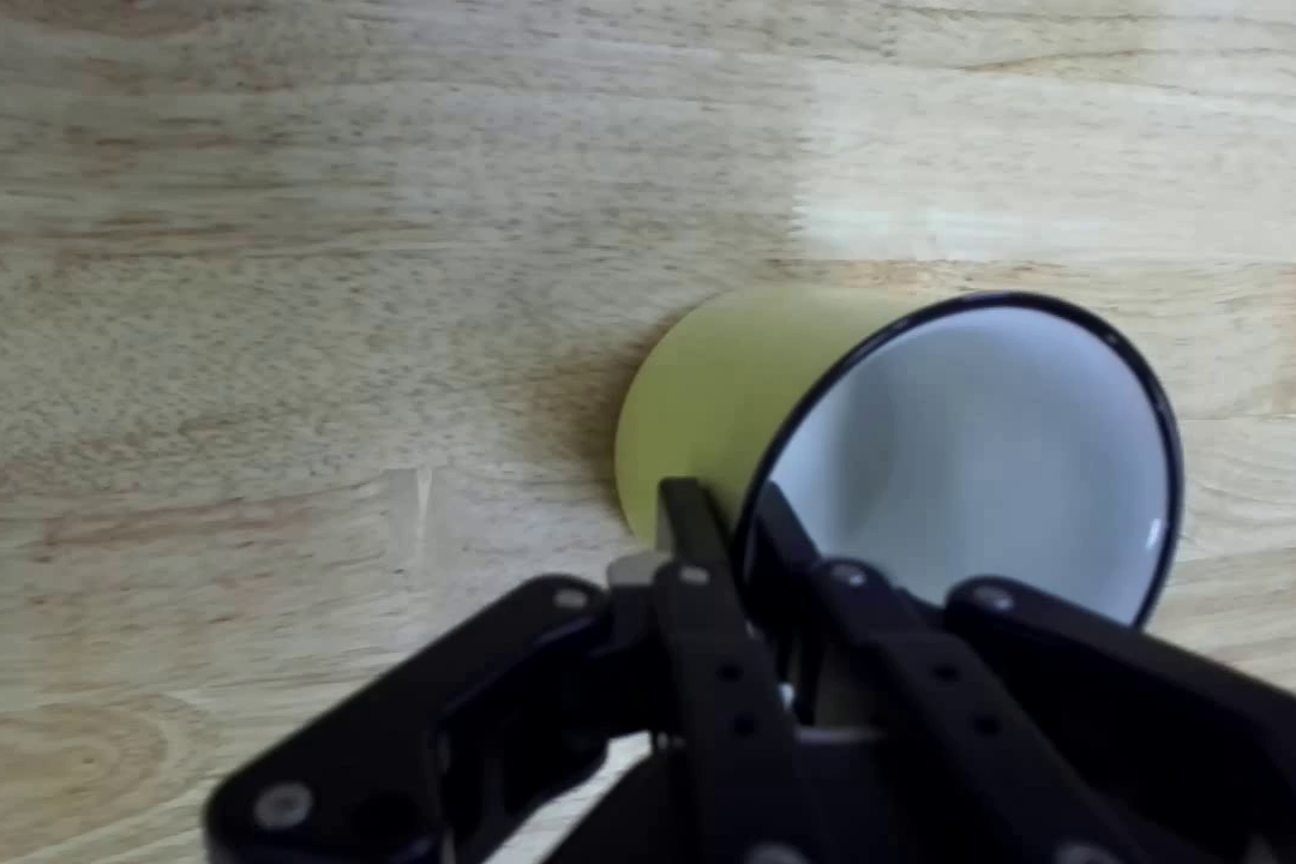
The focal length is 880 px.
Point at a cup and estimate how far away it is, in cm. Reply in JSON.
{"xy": [953, 424], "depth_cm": 22.6}
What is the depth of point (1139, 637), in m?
0.11
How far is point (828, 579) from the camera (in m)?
0.13
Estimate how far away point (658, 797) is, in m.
0.09
